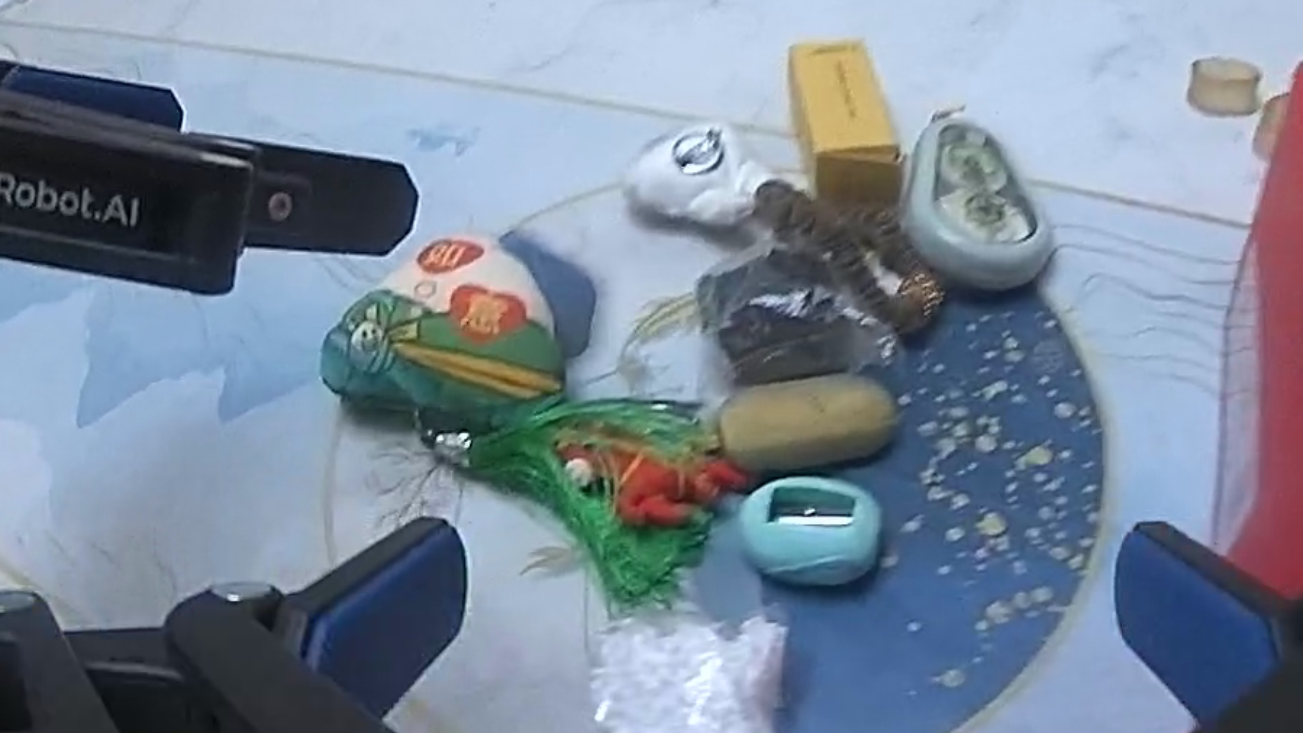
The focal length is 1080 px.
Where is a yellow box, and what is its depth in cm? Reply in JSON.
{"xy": [844, 120], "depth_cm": 39.4}
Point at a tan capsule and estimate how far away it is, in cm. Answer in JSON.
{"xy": [808, 425], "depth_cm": 31.4}
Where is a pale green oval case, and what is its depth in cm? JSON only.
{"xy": [974, 207], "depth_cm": 37.5}
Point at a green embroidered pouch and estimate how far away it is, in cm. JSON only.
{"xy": [452, 338], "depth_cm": 31.8}
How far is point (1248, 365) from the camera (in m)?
0.296
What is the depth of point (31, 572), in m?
0.296
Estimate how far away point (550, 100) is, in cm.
46.7
